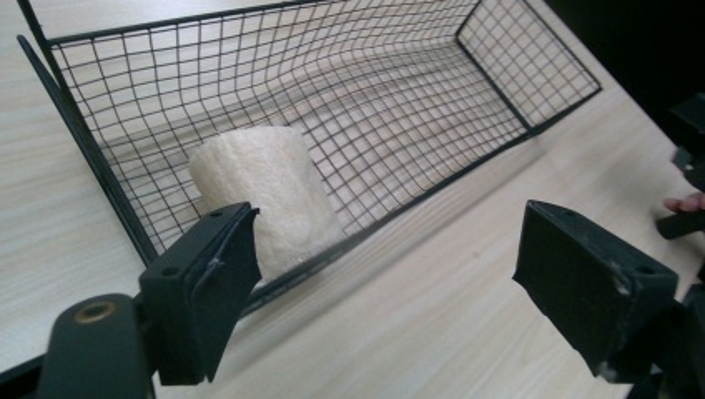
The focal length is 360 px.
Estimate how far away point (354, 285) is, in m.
0.24
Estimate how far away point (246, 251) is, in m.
0.09
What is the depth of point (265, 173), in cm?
17.8
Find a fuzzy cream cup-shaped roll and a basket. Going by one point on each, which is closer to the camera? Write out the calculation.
Fuzzy cream cup-shaped roll: pixel (250, 165), depth ≈ 17.7 cm
Basket: pixel (414, 85), depth ≈ 34.6 cm
Compare the depths: 17.7 < 34.6
Answer: fuzzy cream cup-shaped roll
